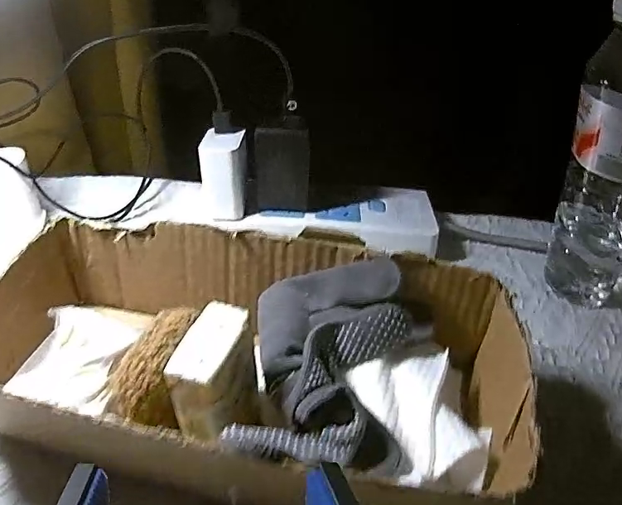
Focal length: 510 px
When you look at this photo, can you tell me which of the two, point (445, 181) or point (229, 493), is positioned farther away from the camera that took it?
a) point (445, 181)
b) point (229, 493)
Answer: a) point (445, 181)
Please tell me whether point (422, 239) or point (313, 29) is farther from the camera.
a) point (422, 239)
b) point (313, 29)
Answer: b) point (313, 29)
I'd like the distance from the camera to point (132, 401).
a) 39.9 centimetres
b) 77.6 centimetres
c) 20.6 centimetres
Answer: c) 20.6 centimetres
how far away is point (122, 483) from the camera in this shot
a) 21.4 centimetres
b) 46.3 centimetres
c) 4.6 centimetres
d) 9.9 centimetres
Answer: a) 21.4 centimetres
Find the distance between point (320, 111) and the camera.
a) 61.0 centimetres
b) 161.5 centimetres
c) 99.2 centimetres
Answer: a) 61.0 centimetres
